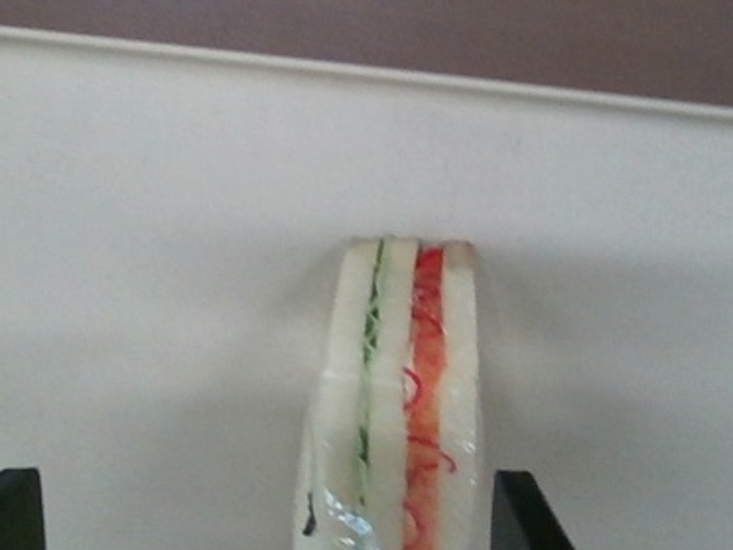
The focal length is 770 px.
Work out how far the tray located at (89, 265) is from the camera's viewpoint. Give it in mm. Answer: 295 mm
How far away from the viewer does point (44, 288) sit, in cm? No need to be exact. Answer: 30 cm
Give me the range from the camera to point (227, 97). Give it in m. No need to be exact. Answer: 0.28 m
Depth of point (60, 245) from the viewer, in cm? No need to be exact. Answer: 29 cm
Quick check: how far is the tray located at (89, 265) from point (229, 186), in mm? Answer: 64 mm
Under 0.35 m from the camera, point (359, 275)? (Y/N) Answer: Y
